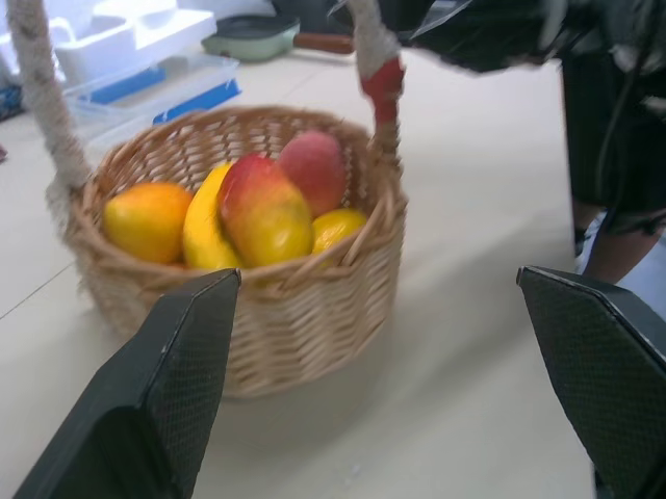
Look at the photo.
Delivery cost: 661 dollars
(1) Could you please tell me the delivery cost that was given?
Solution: 661 dollars.
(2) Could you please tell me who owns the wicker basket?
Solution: Sorry, the photo can't tell me that.
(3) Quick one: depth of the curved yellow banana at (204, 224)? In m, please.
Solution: 0.234 metres.
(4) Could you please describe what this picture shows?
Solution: A wicker basket of colourful fruit, including a banana, sits on a pale surface between two dark gripper fingers, with plastic containers and a pan in the background.
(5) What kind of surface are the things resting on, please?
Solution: A pale, smooth surface.
